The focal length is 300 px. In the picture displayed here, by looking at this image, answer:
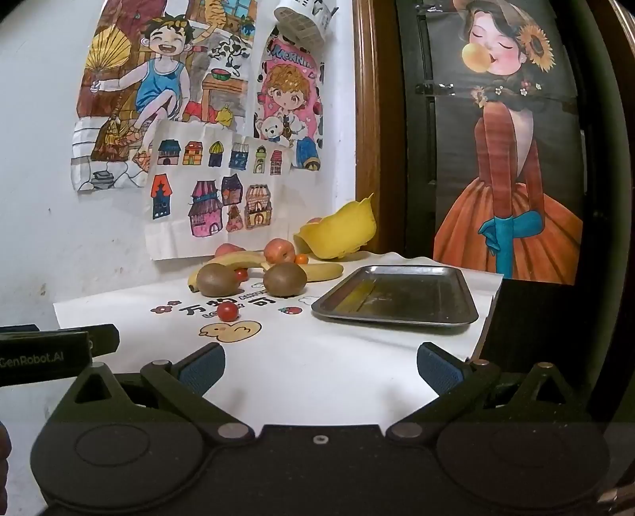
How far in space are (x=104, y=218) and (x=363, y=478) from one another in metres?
0.516

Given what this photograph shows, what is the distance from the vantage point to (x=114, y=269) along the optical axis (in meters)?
0.416

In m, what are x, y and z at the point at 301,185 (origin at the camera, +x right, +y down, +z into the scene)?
(-0.051, -0.238, 0.768)

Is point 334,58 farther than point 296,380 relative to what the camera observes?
Yes

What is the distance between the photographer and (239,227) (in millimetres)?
626

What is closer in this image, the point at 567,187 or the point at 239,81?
the point at 239,81

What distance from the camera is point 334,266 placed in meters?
0.554

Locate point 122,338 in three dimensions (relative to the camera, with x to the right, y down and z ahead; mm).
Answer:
(-223, 72, 274)

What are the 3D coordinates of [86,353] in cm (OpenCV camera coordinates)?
(-10.1, 3.4, 9.5)

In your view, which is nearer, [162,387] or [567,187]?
[162,387]

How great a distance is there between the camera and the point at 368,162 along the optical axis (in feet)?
2.694

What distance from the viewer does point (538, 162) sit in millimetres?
783

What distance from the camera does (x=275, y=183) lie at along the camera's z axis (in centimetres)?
69.3

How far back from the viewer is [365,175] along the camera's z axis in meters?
0.835

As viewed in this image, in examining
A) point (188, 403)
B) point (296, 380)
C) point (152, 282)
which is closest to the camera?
point (188, 403)

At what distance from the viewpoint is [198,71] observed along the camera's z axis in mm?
457

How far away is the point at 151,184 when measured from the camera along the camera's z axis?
446mm

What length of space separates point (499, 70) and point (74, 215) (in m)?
1.302

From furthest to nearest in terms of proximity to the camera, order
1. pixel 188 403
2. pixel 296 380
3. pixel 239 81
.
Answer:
pixel 239 81 > pixel 296 380 > pixel 188 403

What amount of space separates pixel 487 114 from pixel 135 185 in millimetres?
1070

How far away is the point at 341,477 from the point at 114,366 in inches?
10.45

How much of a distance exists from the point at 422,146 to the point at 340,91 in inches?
13.48

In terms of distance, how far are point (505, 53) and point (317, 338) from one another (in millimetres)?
1213
